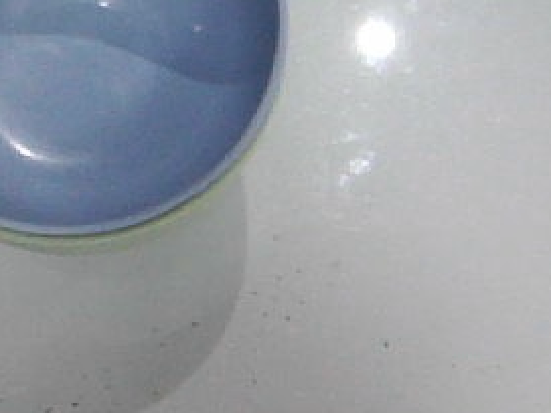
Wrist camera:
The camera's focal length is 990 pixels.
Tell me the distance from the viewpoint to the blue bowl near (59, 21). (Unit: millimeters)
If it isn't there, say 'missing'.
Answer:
357 mm
